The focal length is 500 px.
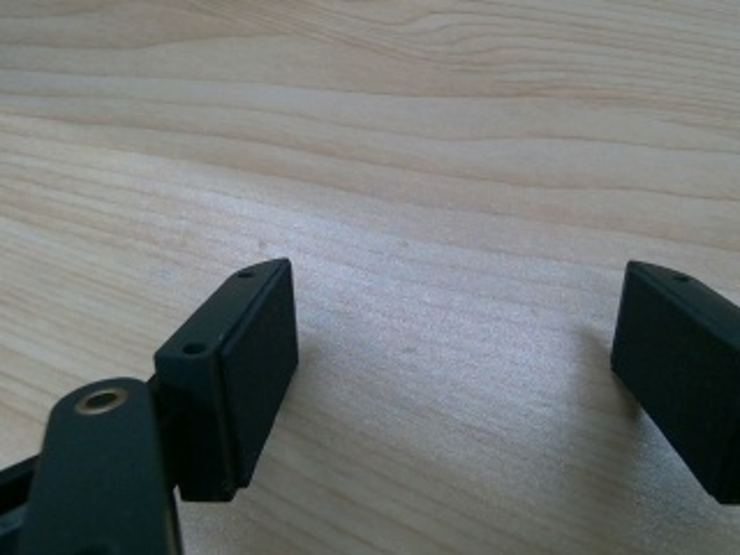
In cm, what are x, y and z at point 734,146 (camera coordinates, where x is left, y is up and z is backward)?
(-9.7, 3.5, -12.5)

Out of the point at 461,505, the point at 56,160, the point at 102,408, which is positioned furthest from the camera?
the point at 56,160

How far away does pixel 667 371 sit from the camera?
0.07 metres

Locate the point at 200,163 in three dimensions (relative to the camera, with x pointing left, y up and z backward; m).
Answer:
(0.044, 0.030, -0.134)

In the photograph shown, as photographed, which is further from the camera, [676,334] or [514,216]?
[514,216]

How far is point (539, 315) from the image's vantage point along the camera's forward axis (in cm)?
10.6

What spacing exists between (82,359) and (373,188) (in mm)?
74

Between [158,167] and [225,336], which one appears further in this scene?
[158,167]

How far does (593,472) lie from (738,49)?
0.454ft

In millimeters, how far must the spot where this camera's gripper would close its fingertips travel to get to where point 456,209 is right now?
25

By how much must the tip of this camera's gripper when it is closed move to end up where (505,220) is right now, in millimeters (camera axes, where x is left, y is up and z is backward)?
(-13, 20, -7)

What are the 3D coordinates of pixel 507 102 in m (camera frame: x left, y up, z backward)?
(-0.039, 0.049, -0.138)

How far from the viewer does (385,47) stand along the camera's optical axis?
0.497 ft

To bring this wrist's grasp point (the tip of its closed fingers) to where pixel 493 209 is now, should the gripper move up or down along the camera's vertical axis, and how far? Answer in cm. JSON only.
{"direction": "up", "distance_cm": 2.3}

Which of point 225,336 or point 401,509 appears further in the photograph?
point 401,509

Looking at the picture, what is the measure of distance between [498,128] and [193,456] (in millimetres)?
108

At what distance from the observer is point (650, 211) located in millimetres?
117

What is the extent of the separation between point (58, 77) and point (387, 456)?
144 mm

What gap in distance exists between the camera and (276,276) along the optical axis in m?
0.09

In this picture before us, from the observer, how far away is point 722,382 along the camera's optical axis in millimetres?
61

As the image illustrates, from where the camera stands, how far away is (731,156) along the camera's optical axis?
0.12 m

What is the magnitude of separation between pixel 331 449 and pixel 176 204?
7.2 cm

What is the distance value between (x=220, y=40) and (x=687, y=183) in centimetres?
14.0

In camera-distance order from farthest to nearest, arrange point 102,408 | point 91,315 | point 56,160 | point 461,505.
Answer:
point 56,160, point 91,315, point 461,505, point 102,408

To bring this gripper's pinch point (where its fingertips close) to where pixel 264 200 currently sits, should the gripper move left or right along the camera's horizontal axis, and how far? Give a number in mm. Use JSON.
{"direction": "left", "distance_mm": 45}

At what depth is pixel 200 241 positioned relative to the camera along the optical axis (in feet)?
0.40

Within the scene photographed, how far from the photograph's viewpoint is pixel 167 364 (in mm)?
65
